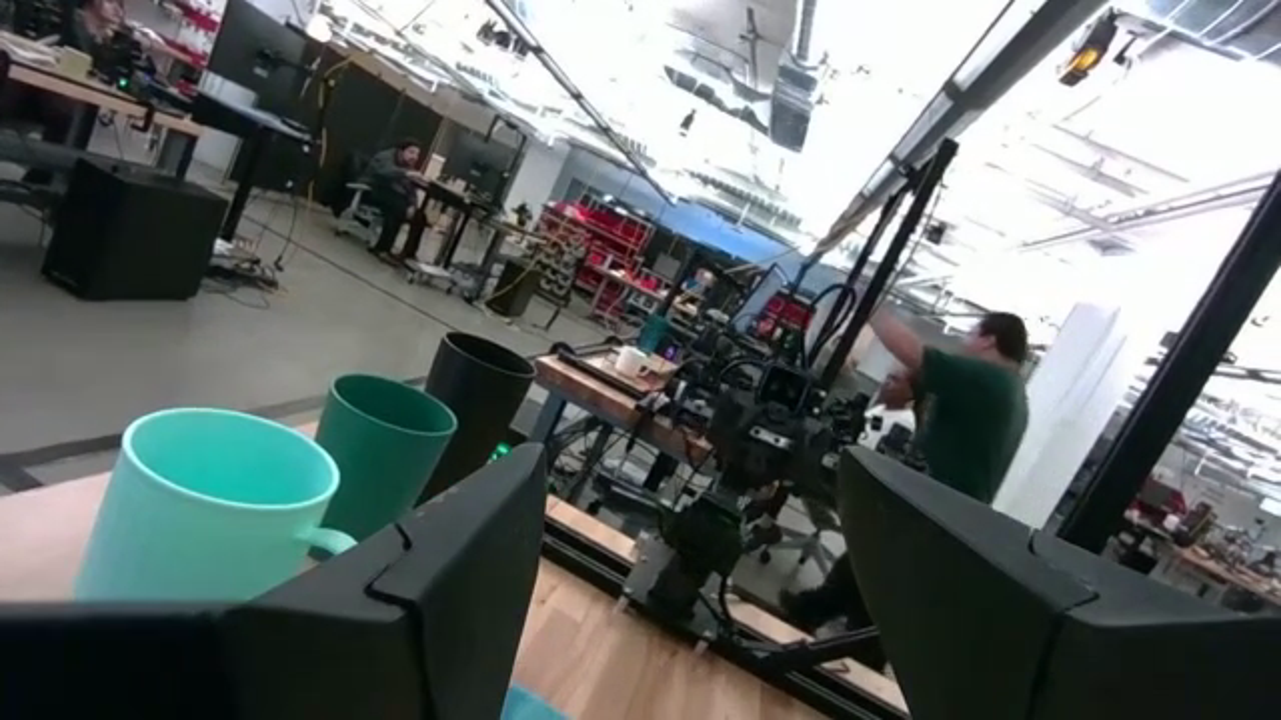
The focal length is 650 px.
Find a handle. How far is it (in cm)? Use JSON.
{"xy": [313, 537], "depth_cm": 28.0}
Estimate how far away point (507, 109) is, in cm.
567.8
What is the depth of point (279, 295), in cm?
407.0
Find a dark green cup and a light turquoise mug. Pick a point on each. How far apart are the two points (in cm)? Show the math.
Dark green cup: at (385, 431), depth: about 36.3 cm
Light turquoise mug: at (225, 481), depth: about 31.4 cm
Offset across the image: about 6.3 cm
Depth offset = 36.3 - 31.4 = 4.9 cm
Straight-line distance = sqrt(offset across the image^2 + depth offset^2) = sqrt(6.3^2 + 4.9^2) = 8.0 cm
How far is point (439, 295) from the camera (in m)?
5.588
